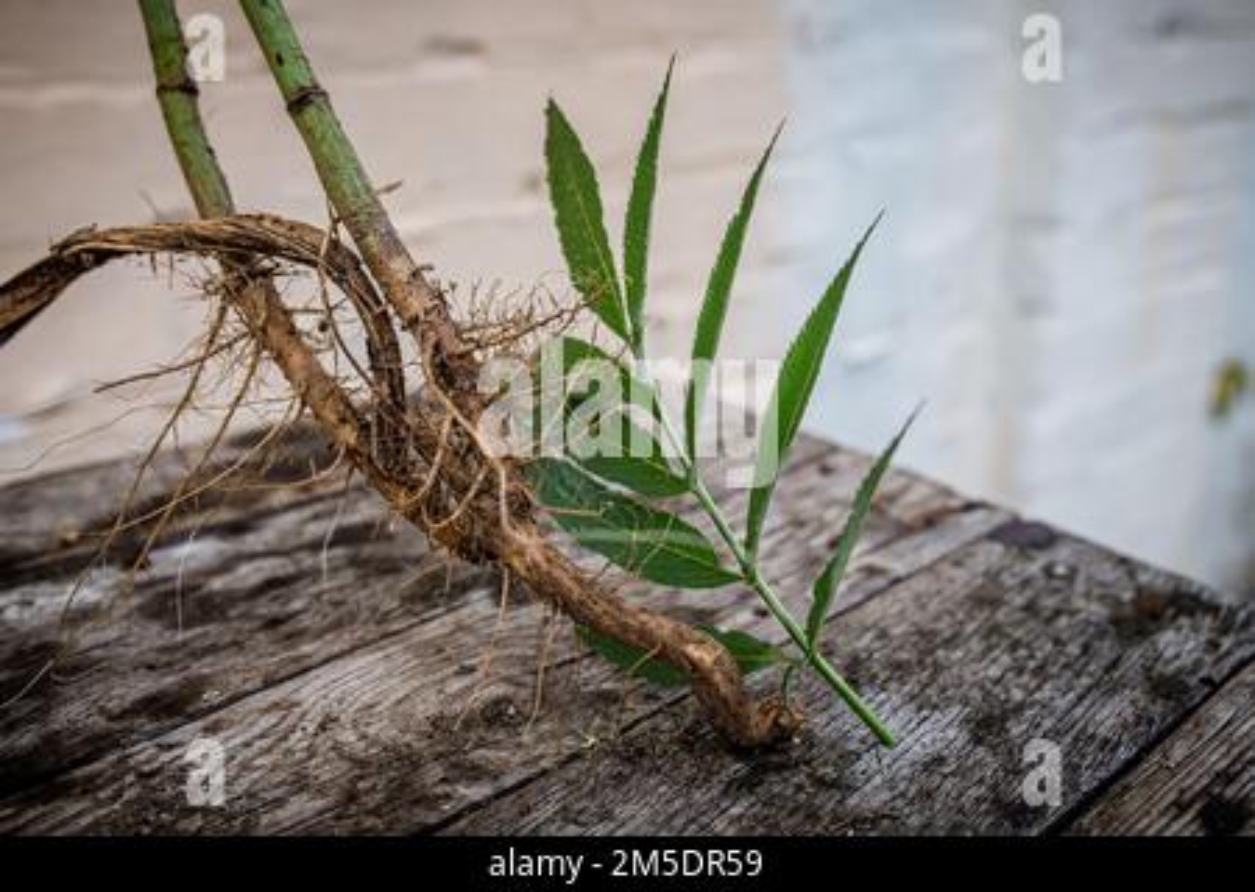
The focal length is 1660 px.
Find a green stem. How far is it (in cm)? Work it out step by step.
Location: (757, 578)
Opposite edges: (634, 349), (885, 745)
Apparent size = sqrt((885 - 634)^2 + (745 - 349)^2) = 469 px
Real size ≈ 17.0 cm
Depth = focal length * real size / apparent size = 1660 * 17.0 / 469 = 60.2 cm
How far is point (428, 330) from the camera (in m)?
0.609
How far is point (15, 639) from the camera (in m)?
0.716
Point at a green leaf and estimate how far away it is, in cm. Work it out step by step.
Location: (796, 394)
Opposite edges: (746, 547), (877, 216)
Apparent size = sqrt((877 - 746)^2 + (547 - 216)^2) = 356 px
Real size ≈ 12.8 cm
Depth = focal length * real size / apparent size = 1660 * 12.8 / 356 = 59.7 cm
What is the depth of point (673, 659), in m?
0.601
